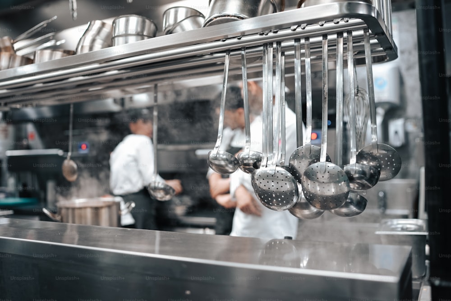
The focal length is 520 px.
The length of the stainless steel pot near (90, 211) is about 45 cm.
Physically, the metal bowl near (134, 25) is about 16 cm in length.
Of the metal bowl near (134, 25) and the chef's dark trousers near (143, 210), the camera is closer to the metal bowl.
distance from the chef's dark trousers near (143, 210) to the stainless steel pot near (90, 211) is roughly 117 cm
The stainless steel pot near (90, 211) lies at roughly 254 cm from the camera.
